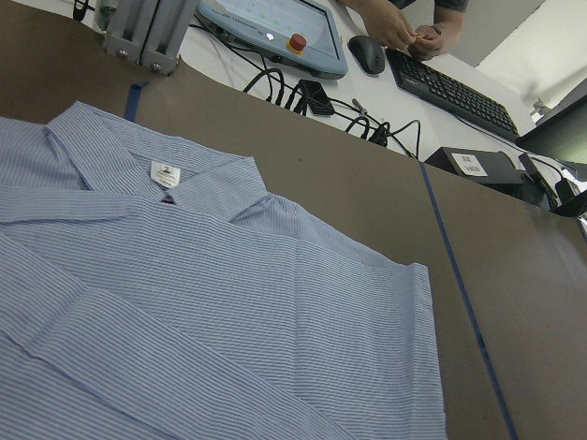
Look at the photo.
What distance is the spot at [285, 271] from the camera at? 39.4 cm.
Compared with the spot at [33, 345], is the spot at [447, 38] farther from the camera? (Y/N) Y.
distance from camera to the spot at [265, 106]? 51.9 cm.
Could you estimate how far the spot at [427, 217] is from the camera? 57.0 cm.
Find out if the spot at [495, 276] is farther than 45 cm from the camera
(Y/N) Y.
